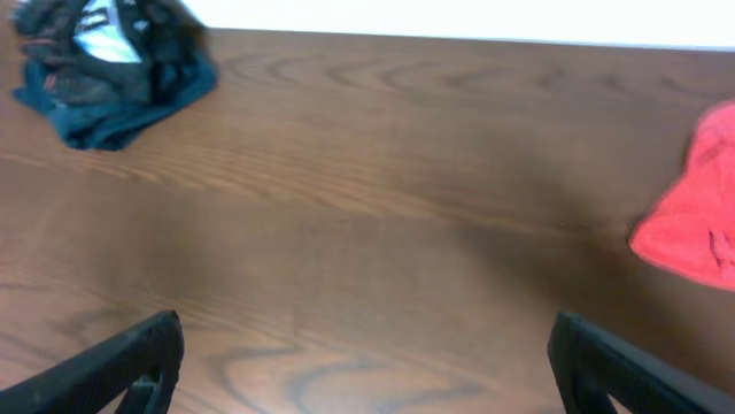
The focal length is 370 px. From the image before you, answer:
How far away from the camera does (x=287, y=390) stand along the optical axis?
0.41 m

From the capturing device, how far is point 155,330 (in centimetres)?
8.5

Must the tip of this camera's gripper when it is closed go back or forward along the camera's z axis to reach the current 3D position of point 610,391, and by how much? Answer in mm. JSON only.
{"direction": "back", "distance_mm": 21}

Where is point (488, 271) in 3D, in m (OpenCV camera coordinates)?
(0.147, 0.079, 0.439)

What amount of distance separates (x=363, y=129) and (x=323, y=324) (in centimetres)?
29.0

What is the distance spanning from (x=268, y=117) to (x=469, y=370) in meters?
0.46

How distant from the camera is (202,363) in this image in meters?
0.43

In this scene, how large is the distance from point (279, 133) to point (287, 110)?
47mm

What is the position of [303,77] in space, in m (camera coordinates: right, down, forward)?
(-0.103, -0.218, 0.636)

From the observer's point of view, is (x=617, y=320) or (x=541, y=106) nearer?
(x=617, y=320)

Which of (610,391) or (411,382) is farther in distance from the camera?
(411,382)

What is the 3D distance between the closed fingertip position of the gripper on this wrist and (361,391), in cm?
34.3

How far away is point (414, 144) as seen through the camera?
54.1 cm

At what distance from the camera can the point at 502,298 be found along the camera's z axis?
424mm

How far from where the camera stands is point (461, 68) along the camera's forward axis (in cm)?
60.0

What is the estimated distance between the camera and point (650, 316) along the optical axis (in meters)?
0.40

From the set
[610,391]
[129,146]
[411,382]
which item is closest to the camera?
[610,391]

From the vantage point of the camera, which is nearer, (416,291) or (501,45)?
(416,291)

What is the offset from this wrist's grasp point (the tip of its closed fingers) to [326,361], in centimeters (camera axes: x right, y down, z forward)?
(-4.2, 14.0, 32.0)

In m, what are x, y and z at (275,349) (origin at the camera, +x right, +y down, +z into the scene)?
(-0.103, 0.165, 0.428)

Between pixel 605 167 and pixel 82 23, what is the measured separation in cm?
77.9

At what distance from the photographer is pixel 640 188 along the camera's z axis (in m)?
0.47

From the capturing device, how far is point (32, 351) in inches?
18.24

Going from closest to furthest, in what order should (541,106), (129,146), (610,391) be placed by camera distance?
(610,391), (541,106), (129,146)

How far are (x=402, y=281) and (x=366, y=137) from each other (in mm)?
225

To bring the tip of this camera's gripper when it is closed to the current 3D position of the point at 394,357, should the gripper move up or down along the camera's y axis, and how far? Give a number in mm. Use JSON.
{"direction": "down", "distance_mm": 132}

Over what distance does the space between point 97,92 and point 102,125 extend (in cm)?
5.1
